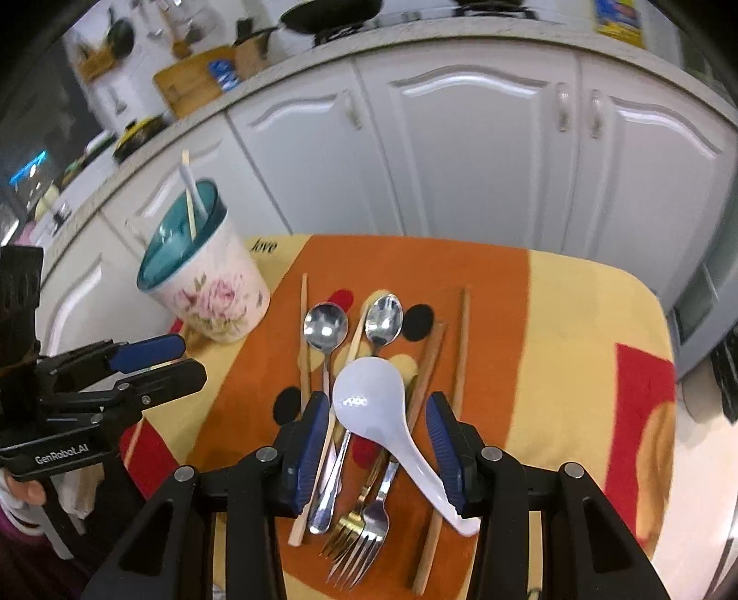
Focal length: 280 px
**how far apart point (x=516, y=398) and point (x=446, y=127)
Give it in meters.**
0.56 m

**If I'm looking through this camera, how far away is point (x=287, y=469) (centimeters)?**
7 cm

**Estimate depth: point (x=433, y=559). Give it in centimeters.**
13 cm

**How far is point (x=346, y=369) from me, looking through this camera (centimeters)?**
20 cm

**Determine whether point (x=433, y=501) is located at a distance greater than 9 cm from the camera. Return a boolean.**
true

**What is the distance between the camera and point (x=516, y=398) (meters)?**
0.18 m

